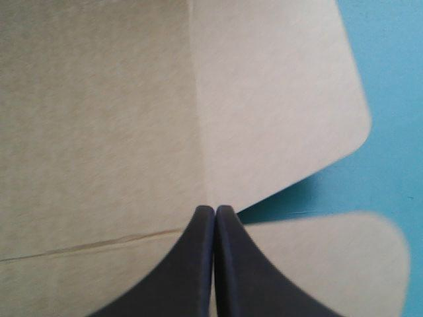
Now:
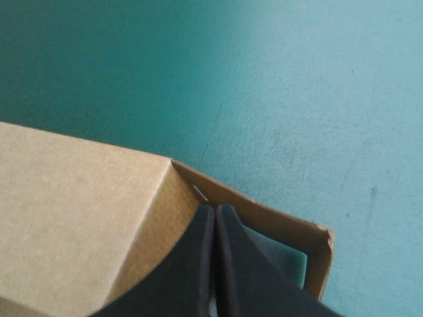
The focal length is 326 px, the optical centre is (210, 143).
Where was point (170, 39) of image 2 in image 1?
out of view
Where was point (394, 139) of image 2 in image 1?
out of view
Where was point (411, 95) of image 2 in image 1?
out of view
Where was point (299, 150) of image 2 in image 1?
out of view
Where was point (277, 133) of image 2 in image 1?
out of view
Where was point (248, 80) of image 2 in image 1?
out of view
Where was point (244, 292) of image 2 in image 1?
on the gripper
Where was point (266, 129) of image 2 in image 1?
out of view
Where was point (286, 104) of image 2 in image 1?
out of view
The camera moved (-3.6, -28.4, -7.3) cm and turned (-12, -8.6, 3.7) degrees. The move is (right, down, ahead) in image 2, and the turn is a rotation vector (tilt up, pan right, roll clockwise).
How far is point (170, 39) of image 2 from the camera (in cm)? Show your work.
Match in image 1: out of view, so can't triangulate
Depth by eye ≈ 46.3 cm
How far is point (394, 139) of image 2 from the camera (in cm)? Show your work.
Match in image 1: out of view, so can't triangulate
Depth by eye ≈ 36.4 cm
